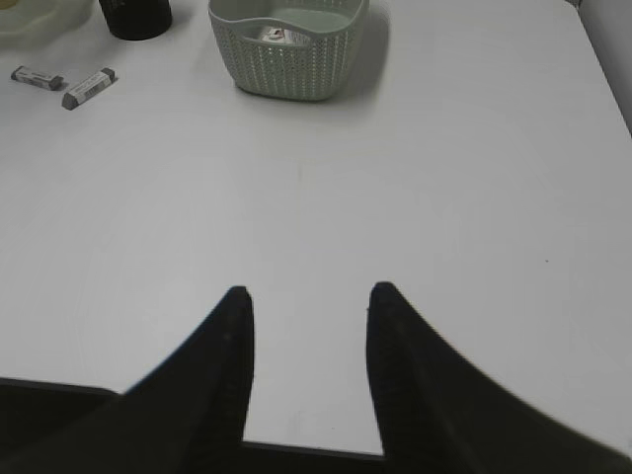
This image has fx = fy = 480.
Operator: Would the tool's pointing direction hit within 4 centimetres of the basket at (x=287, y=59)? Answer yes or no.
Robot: Yes
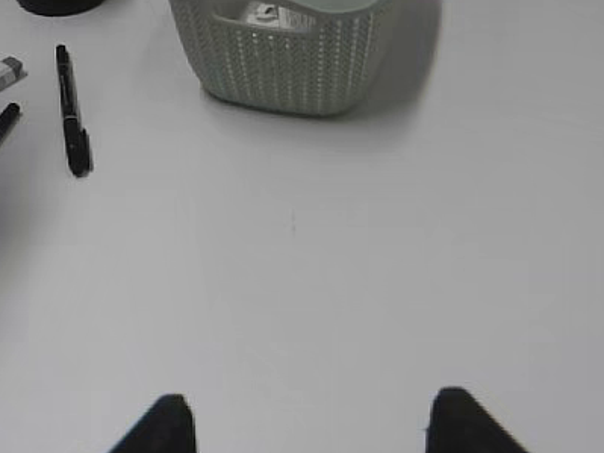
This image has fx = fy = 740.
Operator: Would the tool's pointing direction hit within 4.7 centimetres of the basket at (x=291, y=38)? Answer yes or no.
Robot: Yes
